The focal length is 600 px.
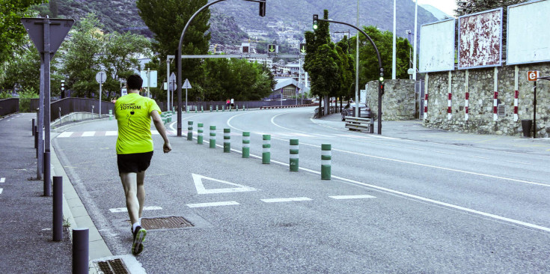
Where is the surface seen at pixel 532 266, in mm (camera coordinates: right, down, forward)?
(2359, 1190, 5539)

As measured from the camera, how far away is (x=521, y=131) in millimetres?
29922

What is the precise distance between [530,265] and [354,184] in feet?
19.5

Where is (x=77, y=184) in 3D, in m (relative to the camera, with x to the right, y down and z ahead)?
(-3.69, 0.89, 11.29)

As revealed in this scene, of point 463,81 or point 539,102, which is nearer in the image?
point 539,102

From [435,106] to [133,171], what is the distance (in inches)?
1290

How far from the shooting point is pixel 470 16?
110 feet

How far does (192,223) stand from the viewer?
25.1 feet

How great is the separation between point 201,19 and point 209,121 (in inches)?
1196

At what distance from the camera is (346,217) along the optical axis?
8.00 meters

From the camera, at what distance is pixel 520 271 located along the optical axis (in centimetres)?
539

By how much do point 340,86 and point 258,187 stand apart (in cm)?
5220

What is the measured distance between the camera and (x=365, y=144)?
23.6 metres

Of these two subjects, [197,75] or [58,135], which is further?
[197,75]

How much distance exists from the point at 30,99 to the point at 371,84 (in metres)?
35.6

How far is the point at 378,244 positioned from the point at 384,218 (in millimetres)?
1515

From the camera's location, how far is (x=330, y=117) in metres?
60.8

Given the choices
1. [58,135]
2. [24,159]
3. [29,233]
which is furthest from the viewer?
[58,135]

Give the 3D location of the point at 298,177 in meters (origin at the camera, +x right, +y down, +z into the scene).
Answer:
(0.49, 0.84, 12.45)

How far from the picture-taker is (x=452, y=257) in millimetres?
5875

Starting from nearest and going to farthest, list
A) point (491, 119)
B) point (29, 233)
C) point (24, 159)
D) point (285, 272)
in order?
point (285, 272) → point (29, 233) → point (24, 159) → point (491, 119)

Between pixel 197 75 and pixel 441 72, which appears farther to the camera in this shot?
pixel 197 75

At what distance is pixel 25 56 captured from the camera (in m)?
78.6
